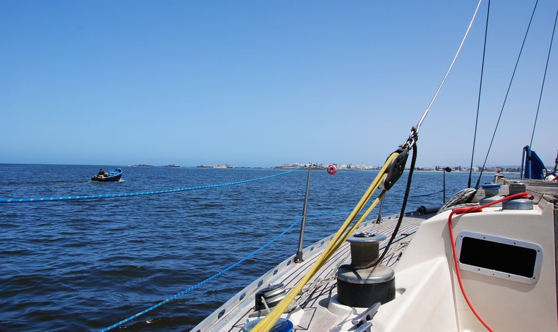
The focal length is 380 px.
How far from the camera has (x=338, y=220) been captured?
15.6 m

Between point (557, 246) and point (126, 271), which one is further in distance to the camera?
point (126, 271)

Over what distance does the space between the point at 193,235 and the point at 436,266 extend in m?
10.6

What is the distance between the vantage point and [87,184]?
4156 cm

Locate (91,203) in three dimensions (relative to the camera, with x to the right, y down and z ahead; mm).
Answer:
(-11681, 2307, 23328)

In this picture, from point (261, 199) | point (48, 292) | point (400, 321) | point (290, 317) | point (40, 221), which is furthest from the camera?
point (261, 199)

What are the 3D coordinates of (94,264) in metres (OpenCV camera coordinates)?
(-4.46, 2.38, 9.05)

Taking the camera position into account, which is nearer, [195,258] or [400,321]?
[400,321]

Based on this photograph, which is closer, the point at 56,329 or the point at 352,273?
the point at 352,273

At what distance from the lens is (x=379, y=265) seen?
271 cm

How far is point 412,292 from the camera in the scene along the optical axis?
2.58 m

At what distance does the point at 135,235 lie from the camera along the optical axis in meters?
12.6

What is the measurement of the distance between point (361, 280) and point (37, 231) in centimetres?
1404

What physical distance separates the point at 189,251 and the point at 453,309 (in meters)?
8.46

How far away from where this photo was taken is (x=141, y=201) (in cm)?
2316

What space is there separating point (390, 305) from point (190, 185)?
144 ft

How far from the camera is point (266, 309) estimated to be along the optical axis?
10.1 ft

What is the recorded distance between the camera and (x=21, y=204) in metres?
22.4

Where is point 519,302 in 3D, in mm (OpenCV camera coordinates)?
(1774, 1009, 2766)

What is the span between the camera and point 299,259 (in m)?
5.57

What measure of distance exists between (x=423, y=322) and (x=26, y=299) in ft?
24.0

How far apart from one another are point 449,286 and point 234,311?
1919mm

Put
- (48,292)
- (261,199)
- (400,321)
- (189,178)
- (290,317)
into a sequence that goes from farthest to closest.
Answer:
(189,178) → (261,199) → (48,292) → (290,317) → (400,321)
